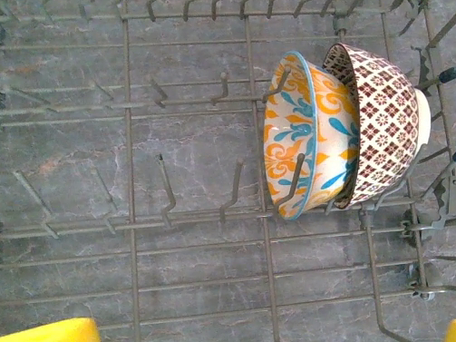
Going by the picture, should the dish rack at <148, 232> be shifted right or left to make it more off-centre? Left.
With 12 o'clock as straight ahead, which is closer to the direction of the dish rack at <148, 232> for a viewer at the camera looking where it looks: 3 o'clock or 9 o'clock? 9 o'clock.
